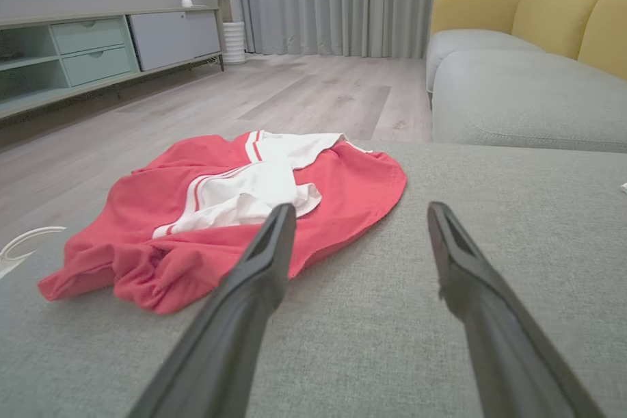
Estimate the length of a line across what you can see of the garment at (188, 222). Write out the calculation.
Actual size ≈ 28.9 cm
Opposite edges: (65, 258), (397, 162)
Size in pixels = √((397 - 65)² + (258 - 162)²) = 346 px
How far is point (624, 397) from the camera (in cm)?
16.3
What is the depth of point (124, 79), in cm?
185.8
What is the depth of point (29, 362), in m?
0.187
